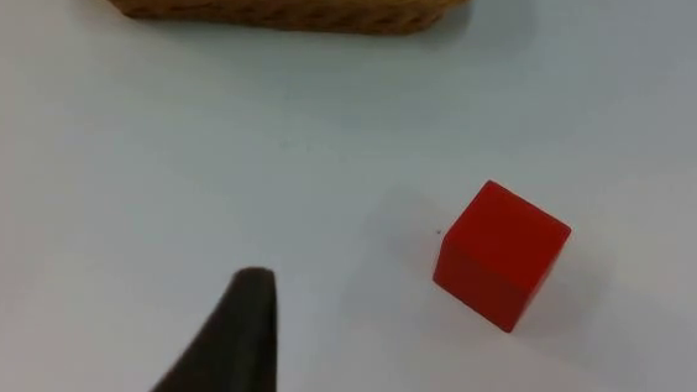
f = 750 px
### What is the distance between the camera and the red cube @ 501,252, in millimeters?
approximately 373 millimeters

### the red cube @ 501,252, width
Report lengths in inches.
approximately 2.0 inches

